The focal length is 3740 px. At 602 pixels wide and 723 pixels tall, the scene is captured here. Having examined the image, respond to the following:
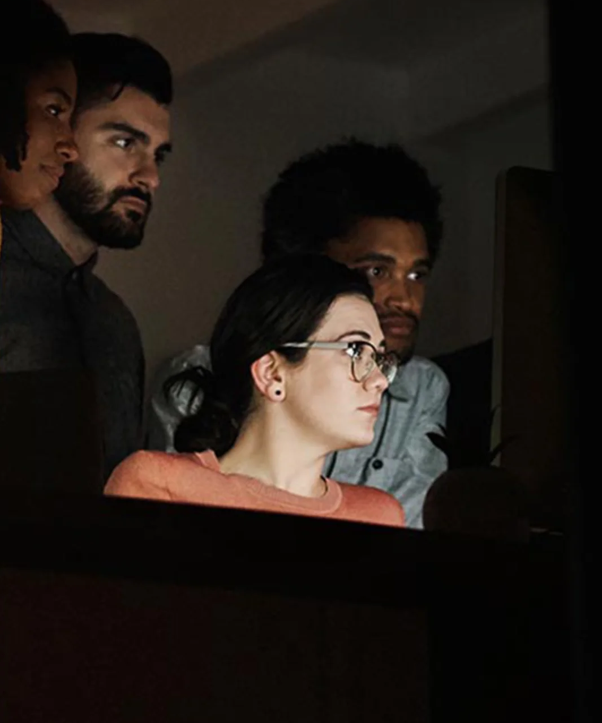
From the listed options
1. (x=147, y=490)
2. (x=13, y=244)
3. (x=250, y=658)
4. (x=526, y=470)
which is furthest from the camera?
(x=13, y=244)

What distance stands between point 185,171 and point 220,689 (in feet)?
14.8

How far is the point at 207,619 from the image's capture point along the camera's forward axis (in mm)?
2652

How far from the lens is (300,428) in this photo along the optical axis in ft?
18.1

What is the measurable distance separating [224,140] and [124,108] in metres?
0.39

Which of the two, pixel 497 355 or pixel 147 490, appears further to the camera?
pixel 147 490

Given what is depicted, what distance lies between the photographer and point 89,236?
22.2 ft

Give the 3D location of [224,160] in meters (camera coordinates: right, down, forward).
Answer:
(-0.15, -0.39, 7.22)

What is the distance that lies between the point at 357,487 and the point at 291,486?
0.24 meters

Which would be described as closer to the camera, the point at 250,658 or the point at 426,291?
the point at 250,658

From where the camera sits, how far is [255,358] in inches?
222

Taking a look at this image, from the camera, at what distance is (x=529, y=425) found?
12.4 feet

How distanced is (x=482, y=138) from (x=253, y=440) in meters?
2.12

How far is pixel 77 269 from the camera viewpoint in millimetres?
6741

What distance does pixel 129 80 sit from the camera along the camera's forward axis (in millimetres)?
6924

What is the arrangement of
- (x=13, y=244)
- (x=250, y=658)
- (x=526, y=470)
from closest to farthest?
(x=250, y=658)
(x=526, y=470)
(x=13, y=244)

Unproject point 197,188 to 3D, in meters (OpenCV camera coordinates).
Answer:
(-0.20, -0.33, 7.15)

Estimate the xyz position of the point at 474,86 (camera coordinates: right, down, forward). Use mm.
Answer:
(351, -556, 7585)

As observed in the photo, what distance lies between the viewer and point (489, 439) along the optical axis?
12.2 feet

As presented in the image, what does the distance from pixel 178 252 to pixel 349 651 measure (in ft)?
14.6

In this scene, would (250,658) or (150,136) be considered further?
(150,136)

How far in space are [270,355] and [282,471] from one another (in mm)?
211

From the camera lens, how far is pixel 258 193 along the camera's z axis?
284 inches
